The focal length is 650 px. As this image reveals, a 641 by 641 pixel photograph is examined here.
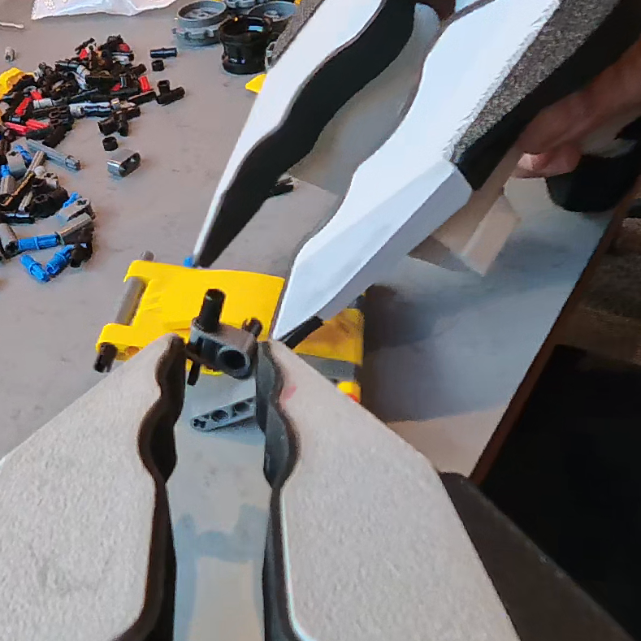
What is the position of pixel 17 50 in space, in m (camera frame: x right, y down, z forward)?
(-0.201, -0.174, 0.432)

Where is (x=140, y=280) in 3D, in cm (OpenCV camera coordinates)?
(-5.8, -1.2, 20.7)

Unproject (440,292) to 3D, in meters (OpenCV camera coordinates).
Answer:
(0.041, -0.008, 0.247)

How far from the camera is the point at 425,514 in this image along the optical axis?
0.088m

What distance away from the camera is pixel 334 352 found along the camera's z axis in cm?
19.9

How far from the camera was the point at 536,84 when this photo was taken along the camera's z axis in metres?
0.160

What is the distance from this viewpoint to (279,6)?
418 millimetres

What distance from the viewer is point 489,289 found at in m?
0.248

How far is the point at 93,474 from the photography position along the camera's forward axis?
88 mm

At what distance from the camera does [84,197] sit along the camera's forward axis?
30.3 centimetres

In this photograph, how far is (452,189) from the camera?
17.1 centimetres

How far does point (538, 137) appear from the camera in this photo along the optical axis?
189 mm
